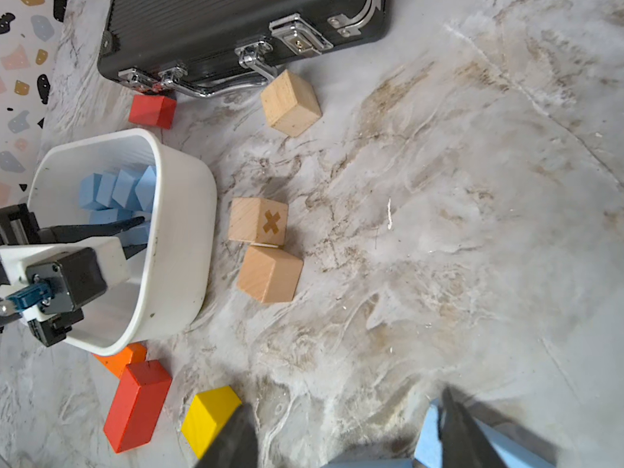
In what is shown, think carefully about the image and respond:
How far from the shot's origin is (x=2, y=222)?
30.8cm

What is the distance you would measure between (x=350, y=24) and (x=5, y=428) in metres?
0.648

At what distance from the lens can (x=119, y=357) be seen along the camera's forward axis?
0.404 m

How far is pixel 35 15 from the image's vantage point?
0.693 meters

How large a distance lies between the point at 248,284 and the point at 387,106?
148 mm

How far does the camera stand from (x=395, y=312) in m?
0.242

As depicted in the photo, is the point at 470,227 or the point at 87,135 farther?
the point at 87,135

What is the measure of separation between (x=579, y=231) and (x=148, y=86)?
0.375 meters

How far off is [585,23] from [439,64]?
0.080 m

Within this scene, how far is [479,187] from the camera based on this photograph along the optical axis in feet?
0.709

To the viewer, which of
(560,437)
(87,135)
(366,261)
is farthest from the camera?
(87,135)

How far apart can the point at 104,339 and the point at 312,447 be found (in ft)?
0.605

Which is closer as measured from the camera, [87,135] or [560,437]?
[560,437]

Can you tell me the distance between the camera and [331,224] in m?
0.279

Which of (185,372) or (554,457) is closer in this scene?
(554,457)

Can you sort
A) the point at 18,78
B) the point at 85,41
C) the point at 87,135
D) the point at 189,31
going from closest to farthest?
the point at 189,31
the point at 87,135
the point at 85,41
the point at 18,78

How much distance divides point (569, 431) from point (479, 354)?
0.159 feet

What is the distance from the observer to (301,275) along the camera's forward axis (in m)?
0.292

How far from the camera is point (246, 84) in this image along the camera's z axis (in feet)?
1.096

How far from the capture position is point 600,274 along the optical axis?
0.581 ft

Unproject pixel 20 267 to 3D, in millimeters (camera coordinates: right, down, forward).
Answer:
(-177, 18, 266)

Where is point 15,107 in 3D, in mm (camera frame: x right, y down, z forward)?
(-484, -198, 690)

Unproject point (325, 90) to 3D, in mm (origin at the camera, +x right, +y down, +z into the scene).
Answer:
(12, -102, 294)
